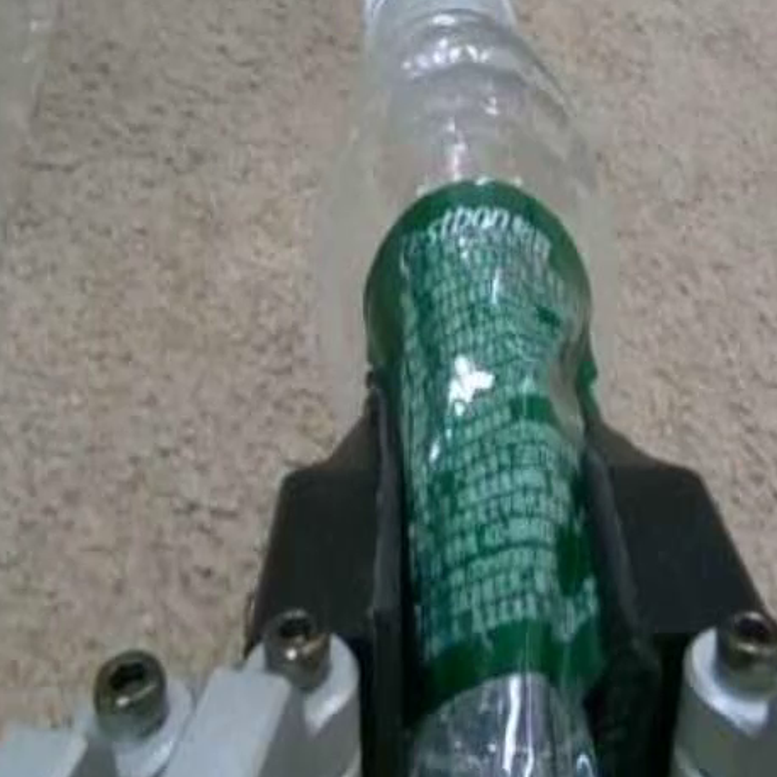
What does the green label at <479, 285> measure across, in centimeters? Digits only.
2.4
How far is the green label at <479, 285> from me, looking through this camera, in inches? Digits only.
4.5
